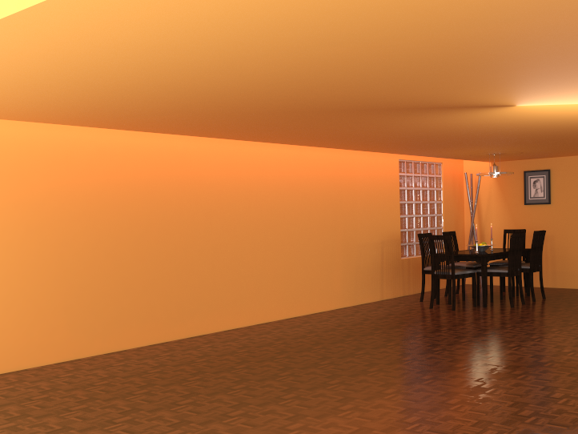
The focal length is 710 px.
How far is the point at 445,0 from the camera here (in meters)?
2.28

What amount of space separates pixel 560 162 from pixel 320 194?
3536 millimetres

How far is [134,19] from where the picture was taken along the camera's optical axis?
8.00 ft

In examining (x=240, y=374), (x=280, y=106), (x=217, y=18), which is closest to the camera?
(x=217, y=18)

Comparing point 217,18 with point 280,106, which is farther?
point 280,106

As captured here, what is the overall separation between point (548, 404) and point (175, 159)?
3782mm

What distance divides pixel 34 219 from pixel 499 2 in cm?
395

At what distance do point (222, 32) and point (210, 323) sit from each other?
4.20 metres

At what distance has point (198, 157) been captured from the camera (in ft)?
21.1

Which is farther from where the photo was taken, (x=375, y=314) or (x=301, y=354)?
(x=375, y=314)

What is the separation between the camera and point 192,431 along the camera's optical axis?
137 inches

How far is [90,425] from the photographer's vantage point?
3.65m

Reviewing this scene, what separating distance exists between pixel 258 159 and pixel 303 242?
3.46 ft

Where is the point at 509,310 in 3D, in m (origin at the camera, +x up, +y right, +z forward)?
(-0.97, 2.30, 7.27)

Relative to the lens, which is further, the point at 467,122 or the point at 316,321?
the point at 316,321

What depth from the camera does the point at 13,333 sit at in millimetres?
5103

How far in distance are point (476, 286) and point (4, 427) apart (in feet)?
17.6

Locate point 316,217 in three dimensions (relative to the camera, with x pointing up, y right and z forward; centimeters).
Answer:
(-1, 30, 762)

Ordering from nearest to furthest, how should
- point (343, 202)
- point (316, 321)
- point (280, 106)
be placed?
point (280, 106) → point (316, 321) → point (343, 202)

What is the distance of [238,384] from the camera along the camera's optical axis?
4.42 meters

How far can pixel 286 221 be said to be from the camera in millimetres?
7270

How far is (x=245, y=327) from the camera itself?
6722 millimetres

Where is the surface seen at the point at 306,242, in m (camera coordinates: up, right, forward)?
(-0.27, 0.18, 7.49)
